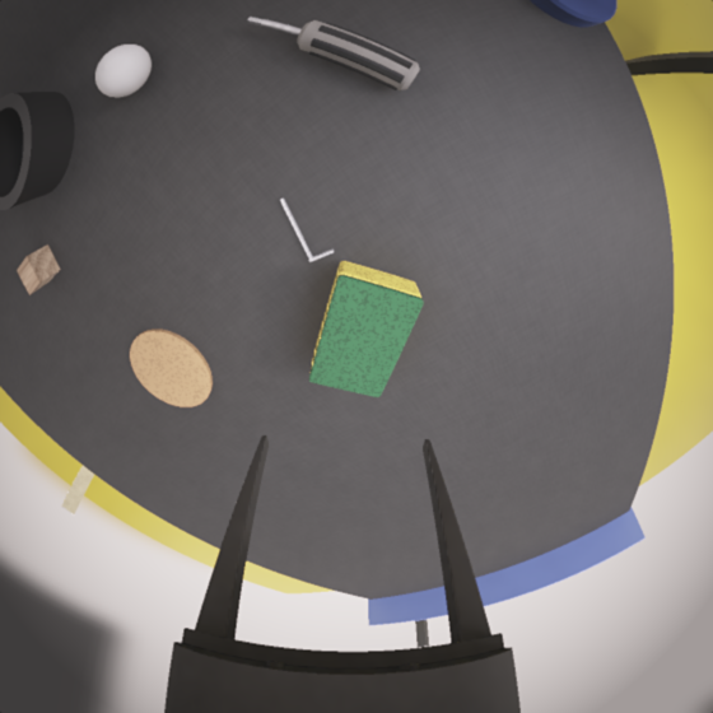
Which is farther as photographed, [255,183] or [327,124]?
[255,183]

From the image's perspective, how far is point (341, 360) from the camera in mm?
220

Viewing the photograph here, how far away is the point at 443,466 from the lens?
356 mm

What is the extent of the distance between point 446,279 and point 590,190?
142 millimetres

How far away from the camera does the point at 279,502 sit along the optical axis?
0.411m

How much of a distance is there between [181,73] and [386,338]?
24.0 cm

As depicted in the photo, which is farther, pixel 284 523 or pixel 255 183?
pixel 284 523

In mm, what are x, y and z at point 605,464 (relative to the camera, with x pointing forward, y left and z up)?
(391, -422, -182)

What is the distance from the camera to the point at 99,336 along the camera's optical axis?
9.63 inches

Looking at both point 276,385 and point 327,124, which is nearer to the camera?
point 327,124

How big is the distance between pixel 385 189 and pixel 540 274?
0.452ft

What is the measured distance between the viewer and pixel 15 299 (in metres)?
0.210

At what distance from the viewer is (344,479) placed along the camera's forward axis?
1.211 feet

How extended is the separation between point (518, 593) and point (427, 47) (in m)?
1.104

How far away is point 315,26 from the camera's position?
0.334 ft

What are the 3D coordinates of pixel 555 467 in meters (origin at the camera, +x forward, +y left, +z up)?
(0.378, -0.295, -0.165)

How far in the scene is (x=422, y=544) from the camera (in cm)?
51.9

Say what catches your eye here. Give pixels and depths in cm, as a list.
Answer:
- screwdriver (350, 51): 11.3 cm
- ball (133, 83): 10.6 cm
- coaster (171, 368): 26.3 cm
- hex key (301, 237): 19.8 cm
- cube (38, 269): 17.2 cm
- sponge (364, 329): 20.5 cm
